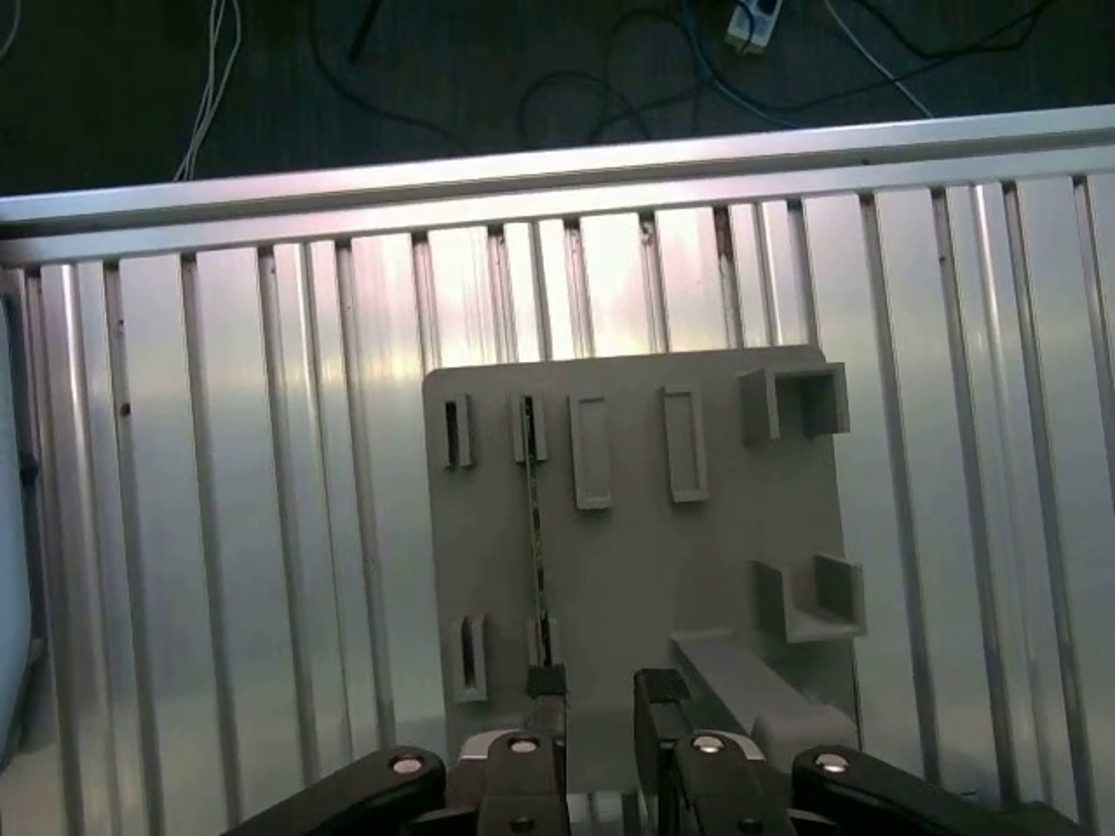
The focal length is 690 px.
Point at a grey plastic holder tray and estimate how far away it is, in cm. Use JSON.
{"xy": [687, 471], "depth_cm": 34.1}
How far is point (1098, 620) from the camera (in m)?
0.359
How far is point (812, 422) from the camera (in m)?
0.344
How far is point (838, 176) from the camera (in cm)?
36.5
